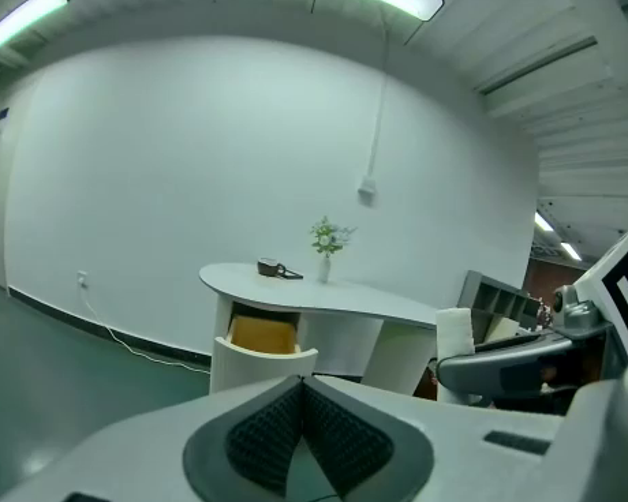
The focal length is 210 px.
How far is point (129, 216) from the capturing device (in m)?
0.965

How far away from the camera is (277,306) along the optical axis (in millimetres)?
564

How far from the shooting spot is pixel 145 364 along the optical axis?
917 millimetres

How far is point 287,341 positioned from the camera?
28.17 inches

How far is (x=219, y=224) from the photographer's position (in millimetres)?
1083

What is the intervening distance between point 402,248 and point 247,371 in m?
1.204

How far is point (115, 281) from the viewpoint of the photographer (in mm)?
963

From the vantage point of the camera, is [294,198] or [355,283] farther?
[355,283]

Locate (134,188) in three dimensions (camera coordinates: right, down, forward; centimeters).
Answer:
(-104.5, -40.5, 96.1)

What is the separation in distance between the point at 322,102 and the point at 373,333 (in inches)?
59.20

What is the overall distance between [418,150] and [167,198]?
1.601 m

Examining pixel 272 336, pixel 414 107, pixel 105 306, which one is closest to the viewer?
pixel 272 336

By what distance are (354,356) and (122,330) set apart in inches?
63.89

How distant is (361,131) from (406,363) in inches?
51.89

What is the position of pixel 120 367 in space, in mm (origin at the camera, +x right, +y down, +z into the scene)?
(-1157, 667, 804)

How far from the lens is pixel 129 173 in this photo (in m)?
0.945

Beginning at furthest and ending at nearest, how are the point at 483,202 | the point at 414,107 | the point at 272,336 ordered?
1. the point at 483,202
2. the point at 414,107
3. the point at 272,336

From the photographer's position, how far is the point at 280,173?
3.710ft

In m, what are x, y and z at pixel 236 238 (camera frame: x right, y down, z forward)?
(-0.429, -0.079, 1.106)

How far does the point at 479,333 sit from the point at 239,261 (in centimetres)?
212.1

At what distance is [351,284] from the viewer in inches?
47.24

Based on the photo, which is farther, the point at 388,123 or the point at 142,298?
the point at 388,123
